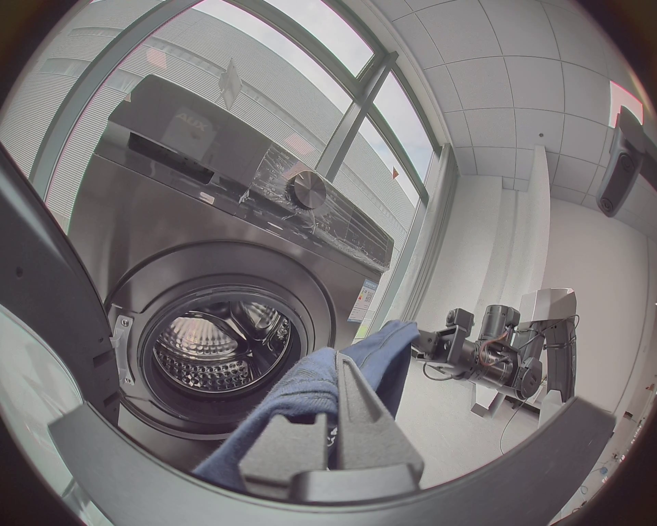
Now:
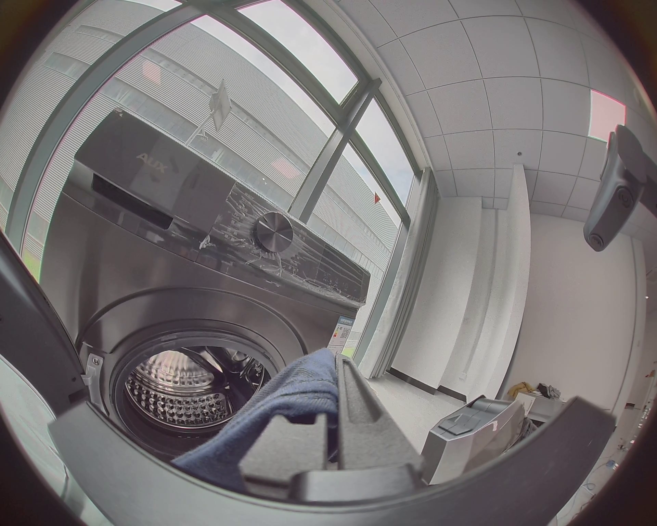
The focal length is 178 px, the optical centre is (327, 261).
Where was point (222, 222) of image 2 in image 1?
[261, 178]
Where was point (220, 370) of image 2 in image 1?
[243, 337]
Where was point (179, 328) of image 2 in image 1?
[215, 283]
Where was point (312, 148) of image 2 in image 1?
[326, 124]
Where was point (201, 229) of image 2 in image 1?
[241, 184]
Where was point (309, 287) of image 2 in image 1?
[339, 246]
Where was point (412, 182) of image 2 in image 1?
[431, 158]
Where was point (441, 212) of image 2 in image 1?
[460, 190]
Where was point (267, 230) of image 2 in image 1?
[302, 188]
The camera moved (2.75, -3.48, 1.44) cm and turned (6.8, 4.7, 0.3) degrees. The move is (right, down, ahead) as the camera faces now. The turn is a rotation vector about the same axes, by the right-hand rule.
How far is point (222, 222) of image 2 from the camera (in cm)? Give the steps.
Match in image 1: (261, 178)
Lens distortion: too large to triangulate
Depth by eye ≈ 20.5 cm
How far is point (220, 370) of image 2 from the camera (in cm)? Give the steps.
Match in image 1: (243, 337)
Lens distortion: too large to triangulate
Depth by eye ≈ 47.2 cm
